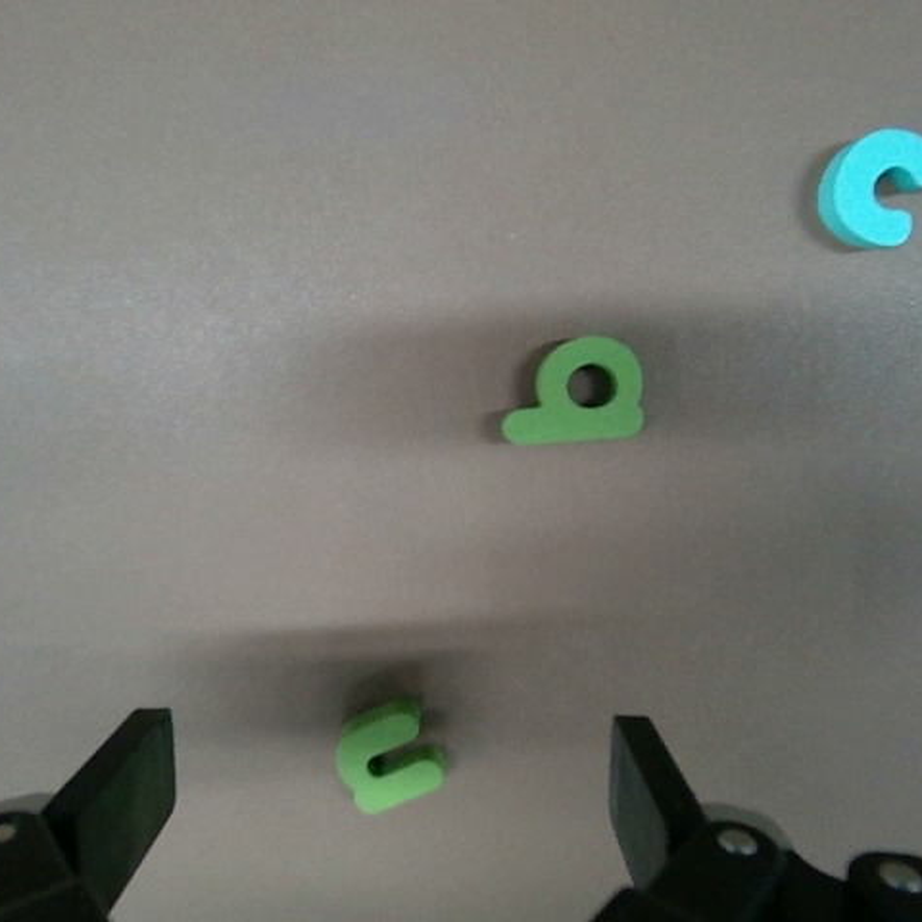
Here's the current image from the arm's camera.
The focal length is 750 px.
from the fingertips, is the green letter at (387,753) under 60 millimetres away Answer: Yes.
